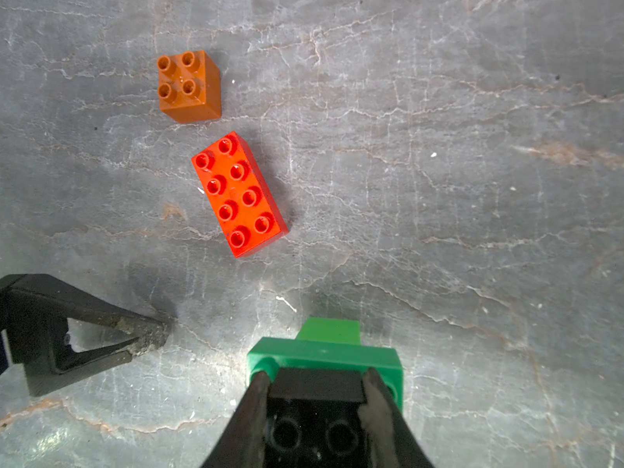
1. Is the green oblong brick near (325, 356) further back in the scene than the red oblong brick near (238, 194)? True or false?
False
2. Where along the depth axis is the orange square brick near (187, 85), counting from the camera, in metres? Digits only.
0.161
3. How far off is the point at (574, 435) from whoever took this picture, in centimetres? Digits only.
13.9
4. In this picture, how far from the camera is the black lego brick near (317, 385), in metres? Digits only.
0.088
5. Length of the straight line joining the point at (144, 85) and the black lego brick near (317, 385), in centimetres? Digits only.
21.6
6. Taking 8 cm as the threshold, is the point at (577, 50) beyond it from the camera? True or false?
True
